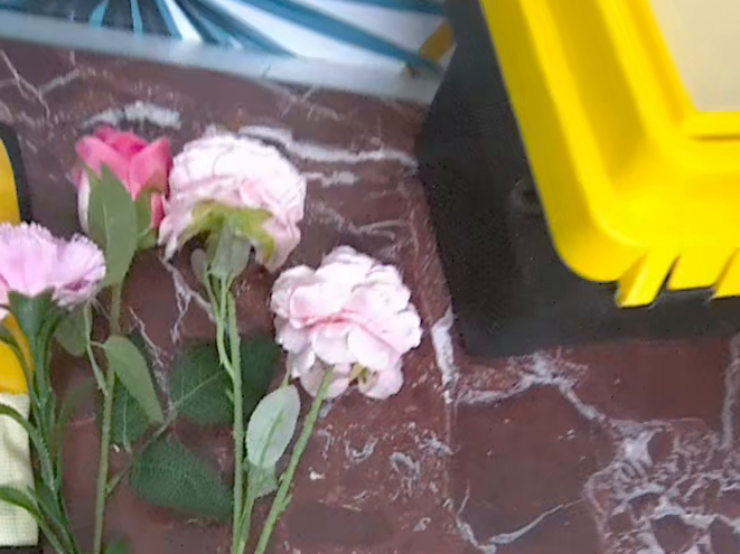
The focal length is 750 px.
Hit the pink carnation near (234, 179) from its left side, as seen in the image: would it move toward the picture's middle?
Yes
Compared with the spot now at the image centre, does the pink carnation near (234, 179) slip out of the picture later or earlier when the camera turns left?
Later
